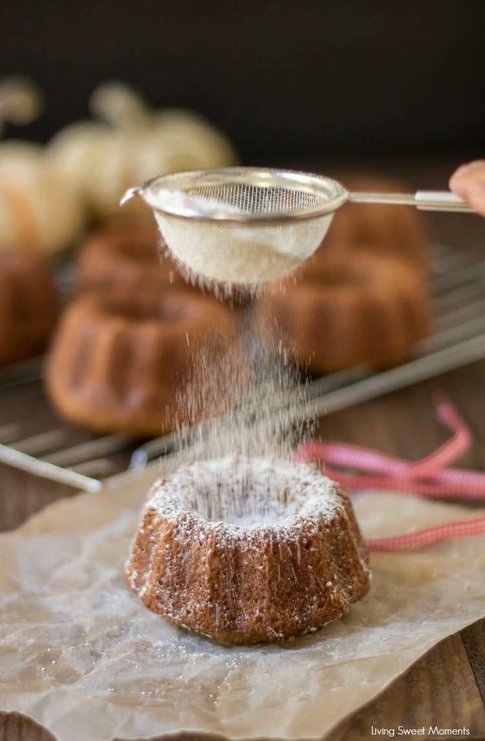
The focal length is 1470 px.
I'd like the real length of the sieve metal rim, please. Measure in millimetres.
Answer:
92 millimeters.
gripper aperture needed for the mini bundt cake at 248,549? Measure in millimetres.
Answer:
90 millimeters.
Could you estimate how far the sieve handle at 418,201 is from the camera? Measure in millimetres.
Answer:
571 millimeters.
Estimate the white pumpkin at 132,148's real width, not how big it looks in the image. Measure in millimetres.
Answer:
120 millimeters.
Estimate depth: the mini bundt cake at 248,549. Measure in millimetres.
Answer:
561 millimeters.
